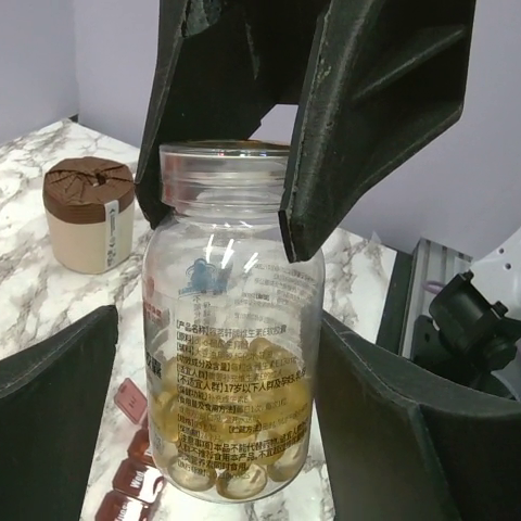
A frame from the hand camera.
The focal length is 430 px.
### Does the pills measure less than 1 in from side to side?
No

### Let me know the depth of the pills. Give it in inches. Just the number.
4.3

